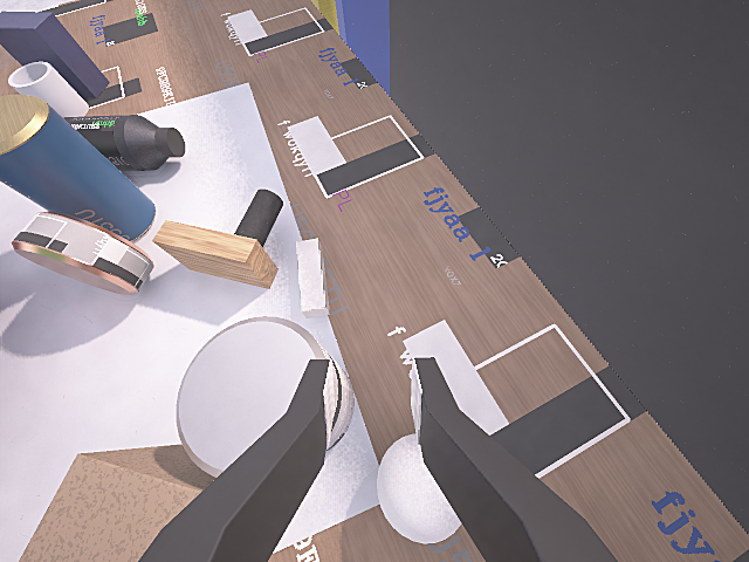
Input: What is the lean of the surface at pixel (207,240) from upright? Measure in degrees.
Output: 90°.
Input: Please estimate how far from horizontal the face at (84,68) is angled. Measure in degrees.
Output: 90°.
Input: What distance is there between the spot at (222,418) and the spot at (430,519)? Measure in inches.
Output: 4.7 inches.
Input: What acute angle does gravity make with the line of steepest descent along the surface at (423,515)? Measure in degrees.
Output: 67°.
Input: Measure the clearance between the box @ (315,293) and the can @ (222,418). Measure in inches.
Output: 1.3 inches.
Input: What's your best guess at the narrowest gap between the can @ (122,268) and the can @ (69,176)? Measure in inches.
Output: 0.4 inches.
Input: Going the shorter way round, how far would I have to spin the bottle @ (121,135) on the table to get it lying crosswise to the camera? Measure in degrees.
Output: 1°.
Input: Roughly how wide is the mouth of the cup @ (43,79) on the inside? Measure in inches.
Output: 1.6 inches.
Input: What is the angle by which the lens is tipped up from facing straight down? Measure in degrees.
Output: 25°.
